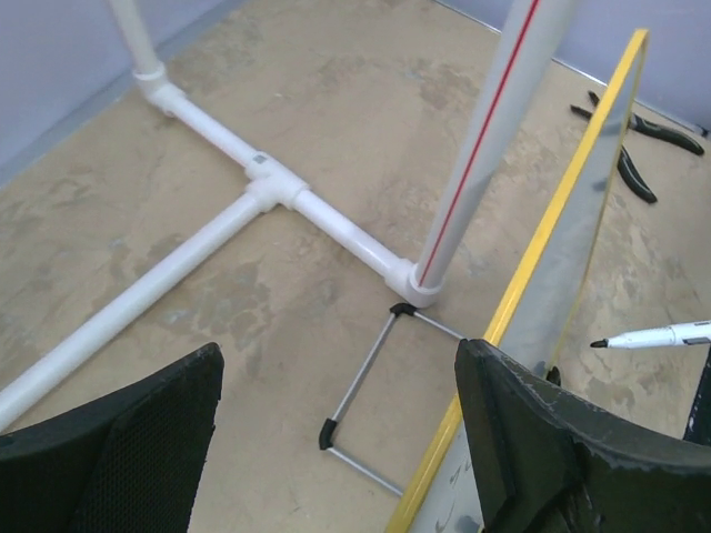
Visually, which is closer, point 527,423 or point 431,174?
point 527,423

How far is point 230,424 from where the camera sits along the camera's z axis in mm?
411

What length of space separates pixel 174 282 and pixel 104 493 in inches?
15.32

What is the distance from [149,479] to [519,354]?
16.9cm

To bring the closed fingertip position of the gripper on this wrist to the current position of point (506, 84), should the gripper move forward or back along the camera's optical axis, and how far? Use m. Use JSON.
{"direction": "forward", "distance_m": 0.066}

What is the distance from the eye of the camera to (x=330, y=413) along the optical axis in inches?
16.58

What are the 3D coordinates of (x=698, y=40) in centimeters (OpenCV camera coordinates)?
(43.2, -28.5, 58.2)

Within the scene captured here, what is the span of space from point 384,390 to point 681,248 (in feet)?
1.251

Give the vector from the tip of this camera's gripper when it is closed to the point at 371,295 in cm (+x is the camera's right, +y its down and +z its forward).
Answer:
(1.9, 0.4, 32.5)

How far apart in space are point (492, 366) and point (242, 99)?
537mm

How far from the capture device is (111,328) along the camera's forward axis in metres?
0.425

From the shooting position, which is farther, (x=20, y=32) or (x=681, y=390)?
(x=20, y=32)

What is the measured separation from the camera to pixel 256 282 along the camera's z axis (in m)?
0.472

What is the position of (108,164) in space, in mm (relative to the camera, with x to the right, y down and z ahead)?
(-266, -110, 523)

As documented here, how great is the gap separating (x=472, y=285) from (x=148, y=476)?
42.1 centimetres

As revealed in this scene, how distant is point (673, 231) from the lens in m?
0.535

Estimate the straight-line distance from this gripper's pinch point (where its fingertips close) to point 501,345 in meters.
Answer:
0.062

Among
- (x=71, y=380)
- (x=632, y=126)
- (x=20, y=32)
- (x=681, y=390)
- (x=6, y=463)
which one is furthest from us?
(x=632, y=126)

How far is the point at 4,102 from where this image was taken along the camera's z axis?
504 mm

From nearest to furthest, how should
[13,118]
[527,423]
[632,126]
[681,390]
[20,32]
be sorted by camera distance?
[527,423] < [681,390] < [20,32] < [13,118] < [632,126]

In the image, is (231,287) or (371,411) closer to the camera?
(371,411)

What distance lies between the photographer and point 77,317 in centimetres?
44.6

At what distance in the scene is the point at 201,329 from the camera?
447mm

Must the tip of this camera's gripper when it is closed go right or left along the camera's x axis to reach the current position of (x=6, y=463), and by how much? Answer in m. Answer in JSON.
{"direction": "left", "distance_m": 0.044}

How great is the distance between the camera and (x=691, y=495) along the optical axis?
0.048m

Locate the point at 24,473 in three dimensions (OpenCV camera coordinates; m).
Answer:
(-0.045, 0.028, 0.066)

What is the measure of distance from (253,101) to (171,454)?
53.1 centimetres
